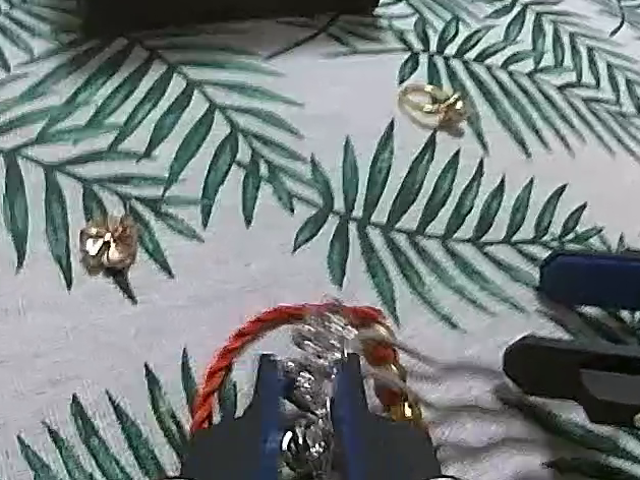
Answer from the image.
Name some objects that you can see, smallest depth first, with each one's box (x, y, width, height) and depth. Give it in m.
gold flower jewelry: [79, 216, 59, 60], 0.158 m
gold flower jewelry: [398, 82, 71, 51], 0.227 m

